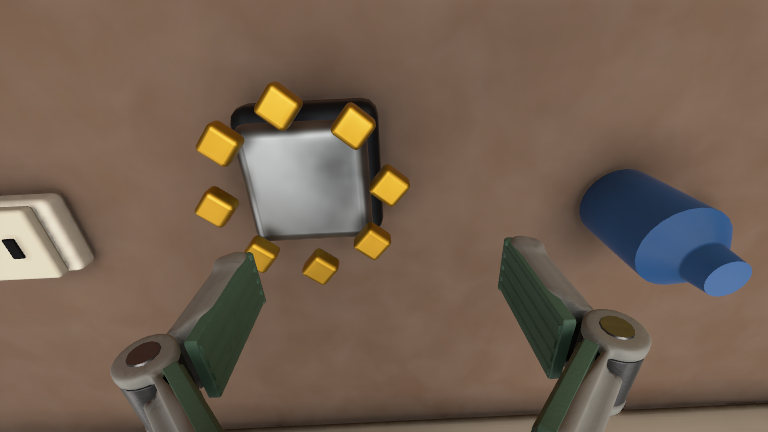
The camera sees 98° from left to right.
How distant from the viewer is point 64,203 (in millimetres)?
243

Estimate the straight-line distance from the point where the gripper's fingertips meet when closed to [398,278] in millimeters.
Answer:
156

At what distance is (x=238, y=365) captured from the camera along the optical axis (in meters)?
0.333

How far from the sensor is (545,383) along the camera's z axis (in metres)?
0.357

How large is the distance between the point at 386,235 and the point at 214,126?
10.8cm

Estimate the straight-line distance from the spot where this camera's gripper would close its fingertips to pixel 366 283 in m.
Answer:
0.159

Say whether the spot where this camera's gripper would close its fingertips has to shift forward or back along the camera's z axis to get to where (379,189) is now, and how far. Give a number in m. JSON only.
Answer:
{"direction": "forward", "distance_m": 0.048}

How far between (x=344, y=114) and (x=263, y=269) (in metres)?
0.107

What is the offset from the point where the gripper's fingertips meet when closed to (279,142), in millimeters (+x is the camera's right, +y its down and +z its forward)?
(-56, -62, 51)

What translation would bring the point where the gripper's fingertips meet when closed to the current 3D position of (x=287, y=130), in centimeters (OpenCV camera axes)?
(-5.1, -6.8, 4.9)

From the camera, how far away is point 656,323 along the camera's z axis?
1.046 feet

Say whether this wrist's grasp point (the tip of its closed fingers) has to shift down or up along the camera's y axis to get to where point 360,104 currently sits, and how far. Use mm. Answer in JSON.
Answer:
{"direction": "up", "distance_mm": 87}

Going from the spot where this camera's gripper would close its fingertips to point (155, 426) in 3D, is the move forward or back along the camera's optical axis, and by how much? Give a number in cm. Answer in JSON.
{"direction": "back", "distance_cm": 5.7}

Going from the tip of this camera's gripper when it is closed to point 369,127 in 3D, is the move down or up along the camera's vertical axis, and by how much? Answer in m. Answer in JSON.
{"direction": "up", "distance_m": 0.065}

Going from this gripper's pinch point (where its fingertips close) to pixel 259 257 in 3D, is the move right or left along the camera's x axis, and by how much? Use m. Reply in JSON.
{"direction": "left", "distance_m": 0.073}

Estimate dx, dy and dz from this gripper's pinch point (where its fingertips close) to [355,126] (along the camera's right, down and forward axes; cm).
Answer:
(-1.3, -6.6, 3.1)

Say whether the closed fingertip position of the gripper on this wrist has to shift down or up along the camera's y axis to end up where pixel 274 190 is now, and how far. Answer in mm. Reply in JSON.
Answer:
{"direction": "up", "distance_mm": 36}

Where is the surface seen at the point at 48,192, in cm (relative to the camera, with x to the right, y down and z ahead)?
(-24.3, -1.7, 24.3)

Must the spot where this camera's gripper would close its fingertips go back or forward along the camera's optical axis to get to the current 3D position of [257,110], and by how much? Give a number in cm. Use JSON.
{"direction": "forward", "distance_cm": 2.7}

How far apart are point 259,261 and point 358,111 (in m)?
0.108
